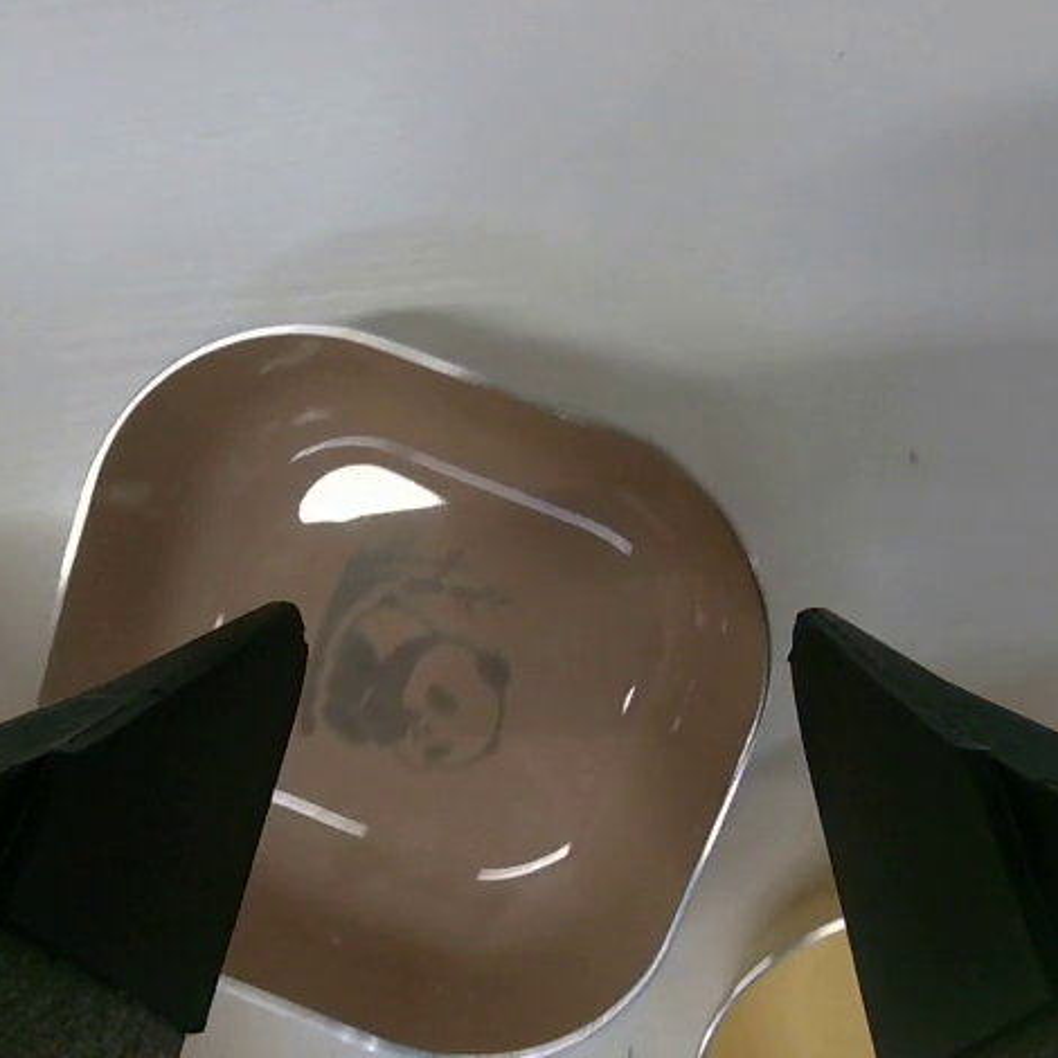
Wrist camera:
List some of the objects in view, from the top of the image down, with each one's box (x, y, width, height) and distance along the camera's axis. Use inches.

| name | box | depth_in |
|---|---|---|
| brown plastic tray | [43, 329, 725, 724] | 8.3 |
| yellow round object | [711, 930, 165, 128] | 8.4 |

